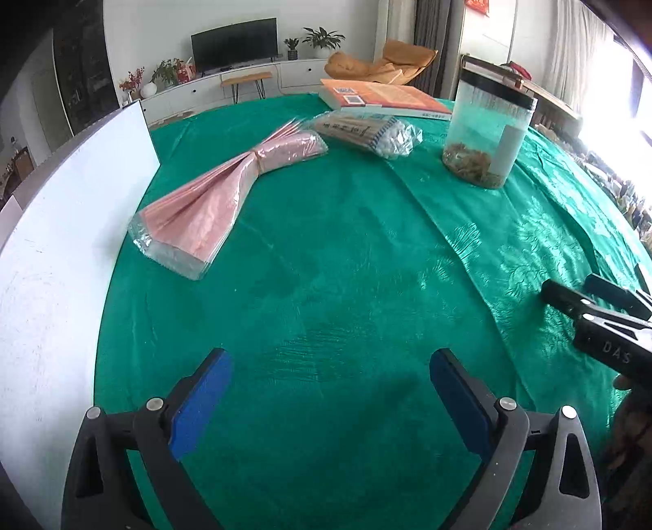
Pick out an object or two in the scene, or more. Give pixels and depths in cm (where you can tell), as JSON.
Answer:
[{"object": "green tablecloth", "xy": [346, 265], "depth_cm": 15.0}, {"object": "white board", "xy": [78, 212]}, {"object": "orange book", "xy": [387, 100], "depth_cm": 31.0}]

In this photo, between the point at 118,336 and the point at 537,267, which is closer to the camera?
the point at 118,336

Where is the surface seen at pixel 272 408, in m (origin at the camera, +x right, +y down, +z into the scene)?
(-0.027, 0.058, 0.103)

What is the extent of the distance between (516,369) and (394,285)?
0.091 metres

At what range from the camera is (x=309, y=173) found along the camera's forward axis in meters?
0.207

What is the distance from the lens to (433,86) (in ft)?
5.693

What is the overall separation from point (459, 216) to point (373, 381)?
14.8 centimetres

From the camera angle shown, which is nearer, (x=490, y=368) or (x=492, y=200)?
(x=490, y=368)

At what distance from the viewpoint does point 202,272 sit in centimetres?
14.3

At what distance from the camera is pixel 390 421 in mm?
100

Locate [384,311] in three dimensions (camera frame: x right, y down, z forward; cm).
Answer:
(3.0, 1.6, 13.2)

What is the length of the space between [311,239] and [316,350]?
7.4cm

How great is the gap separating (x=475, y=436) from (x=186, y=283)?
168mm

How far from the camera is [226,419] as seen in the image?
0.324 feet

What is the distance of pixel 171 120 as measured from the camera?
173.9cm

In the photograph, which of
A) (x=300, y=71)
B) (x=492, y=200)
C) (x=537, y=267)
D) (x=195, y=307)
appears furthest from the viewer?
(x=300, y=71)

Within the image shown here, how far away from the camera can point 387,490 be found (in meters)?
0.081

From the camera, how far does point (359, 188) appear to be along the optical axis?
0.195 meters
